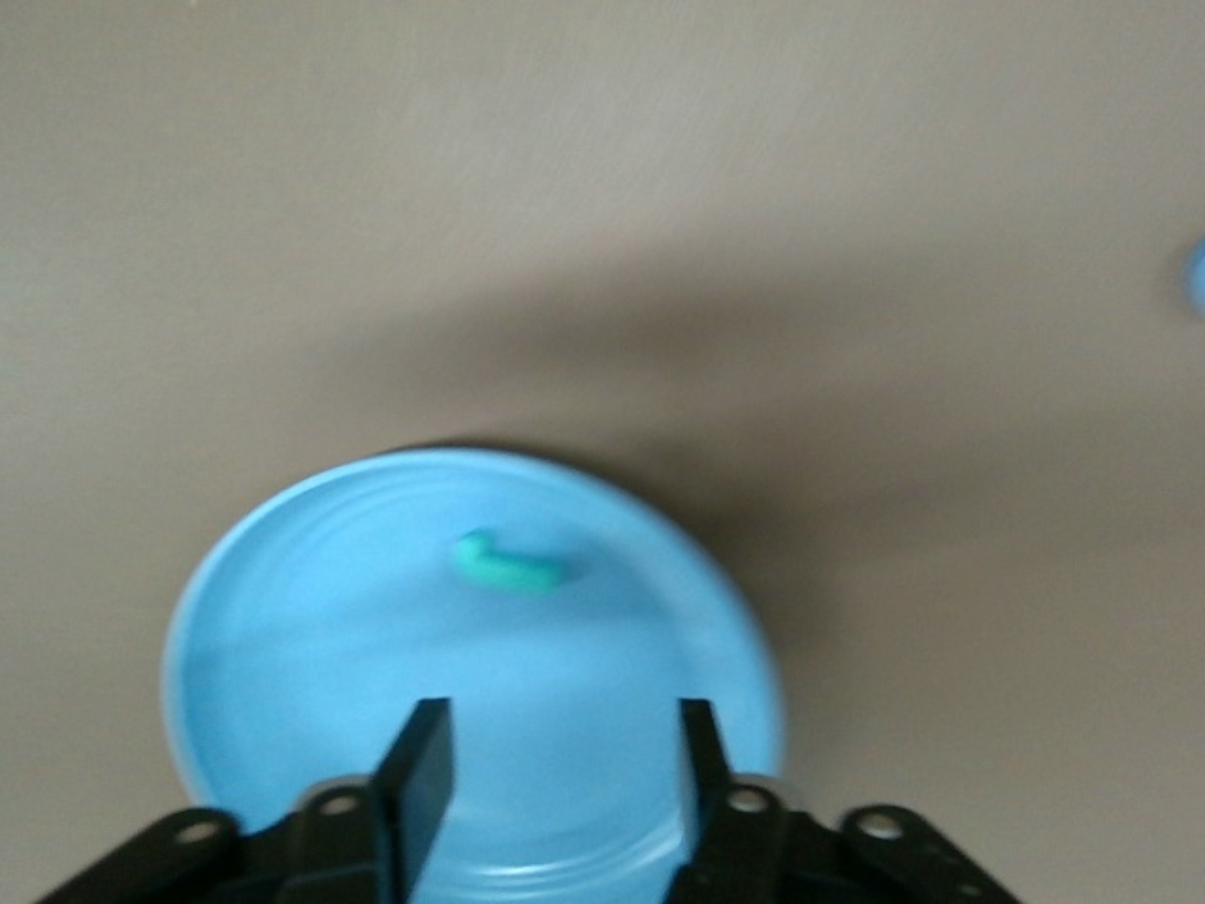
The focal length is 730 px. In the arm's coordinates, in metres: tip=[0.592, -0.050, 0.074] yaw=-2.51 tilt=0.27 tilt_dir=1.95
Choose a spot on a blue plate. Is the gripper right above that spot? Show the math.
Blue plate: at (499, 582)
Spot straight below the gripper: (590, 575)
Offset right in the image ≈ -0.028 m
Offset up in the image ≈ -0.002 m
Image right, in the arm's axes = (cos(yaw), sin(yaw)) = (cos(-2.51), sin(-2.51)) = (-0.807, -0.590)
Image up, in the arm's axes = (-sin(yaw), cos(yaw)) = (0.590, -0.807)
Move = offset right × image right + offset up × image up = -0.028 × (-0.807, -0.590) + (-0.002) × (0.590, -0.807) = (0.021, 0.018) m
Goal = tip + move = (0.592, -0.050) + (0.021, 0.018) = (0.613, -0.032) m
Distance to move = √(0.021² + 0.018²) = 0.028 m
Lined up (within 0.02 m)? 0.028 ≥ 0.02, so no
